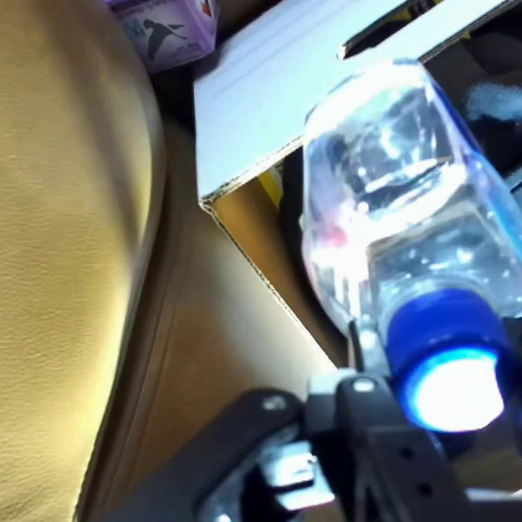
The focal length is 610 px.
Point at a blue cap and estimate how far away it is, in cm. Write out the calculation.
Position in the image: (446, 341)
Endpoints: (446, 289), (446, 430)
Span in pixels = 430 − 289 = 141 px
Real span ≈ 3.6 cm
Distance = focal length × real span / span in pixels = 610 × 3.6 / 141 = 15.6 cm
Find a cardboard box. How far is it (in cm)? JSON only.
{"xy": [278, 65], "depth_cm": 40.3}
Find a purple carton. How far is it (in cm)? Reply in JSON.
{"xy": [171, 26], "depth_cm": 45.2}
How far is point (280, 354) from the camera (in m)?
0.400
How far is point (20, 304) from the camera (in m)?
0.225
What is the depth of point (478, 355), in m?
0.145
